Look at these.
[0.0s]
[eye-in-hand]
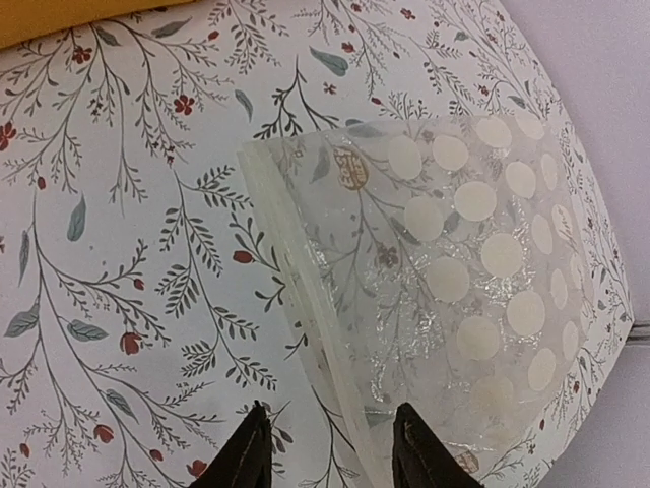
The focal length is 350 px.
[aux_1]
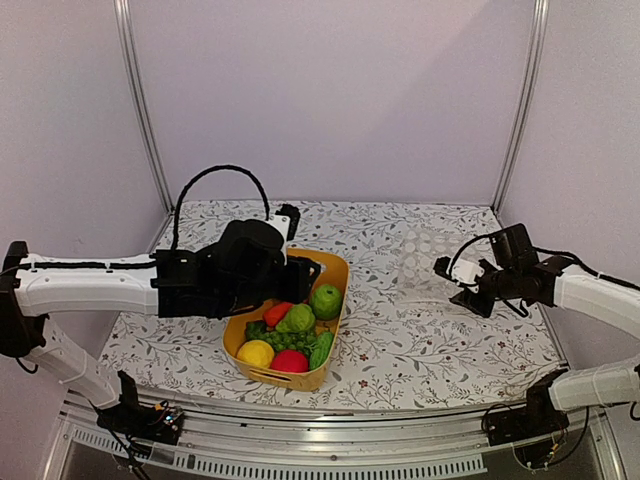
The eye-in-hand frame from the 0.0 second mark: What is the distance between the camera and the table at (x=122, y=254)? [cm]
It's roughly 16.5 cm from the lens.
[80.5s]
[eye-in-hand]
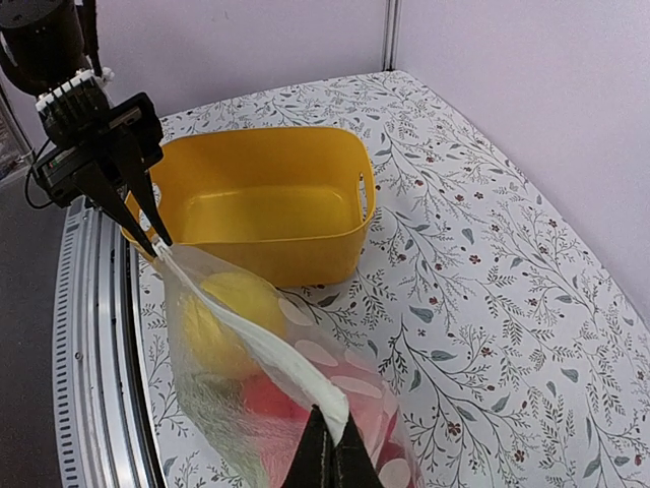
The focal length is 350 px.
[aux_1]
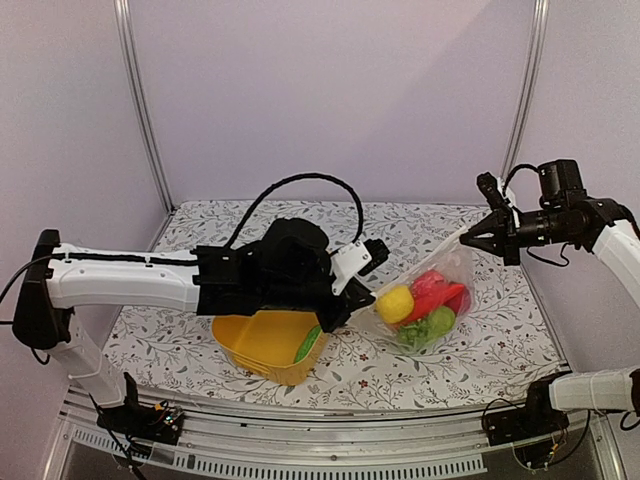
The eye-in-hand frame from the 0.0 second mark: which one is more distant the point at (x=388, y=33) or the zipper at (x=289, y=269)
I think the point at (x=388, y=33).
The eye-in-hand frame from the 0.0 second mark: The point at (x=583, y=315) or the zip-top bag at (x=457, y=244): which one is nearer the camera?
Looks like the zip-top bag at (x=457, y=244).
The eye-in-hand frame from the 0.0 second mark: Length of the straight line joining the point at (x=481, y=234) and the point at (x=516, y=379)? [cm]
The distance is about 13.3 cm.
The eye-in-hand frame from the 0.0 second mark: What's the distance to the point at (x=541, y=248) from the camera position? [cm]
Approximately 29.3 cm.
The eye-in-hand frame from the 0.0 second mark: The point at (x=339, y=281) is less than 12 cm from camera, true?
No
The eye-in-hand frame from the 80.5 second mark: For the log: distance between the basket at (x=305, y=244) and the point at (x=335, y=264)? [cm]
It comes to 6.1 cm.
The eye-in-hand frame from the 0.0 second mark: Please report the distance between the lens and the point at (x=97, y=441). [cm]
Maybe 14.0 cm.
